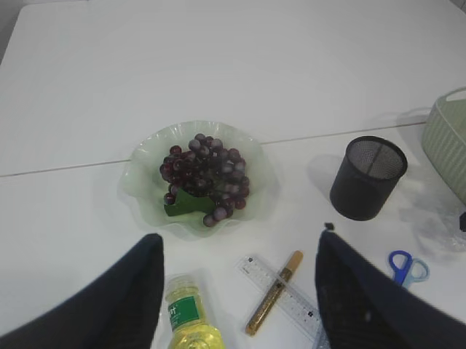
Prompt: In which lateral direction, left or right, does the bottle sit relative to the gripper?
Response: left

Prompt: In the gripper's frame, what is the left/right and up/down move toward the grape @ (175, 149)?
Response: 9.5 centimeters to the left; 10.8 centimeters down

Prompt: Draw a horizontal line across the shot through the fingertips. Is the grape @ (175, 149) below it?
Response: no

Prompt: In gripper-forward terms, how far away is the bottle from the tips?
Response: 19.7 centimeters

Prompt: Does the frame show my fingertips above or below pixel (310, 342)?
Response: above

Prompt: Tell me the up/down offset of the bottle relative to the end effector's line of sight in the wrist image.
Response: 23.9 centimeters down

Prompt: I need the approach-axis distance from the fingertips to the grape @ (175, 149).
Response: 42.5 centimeters

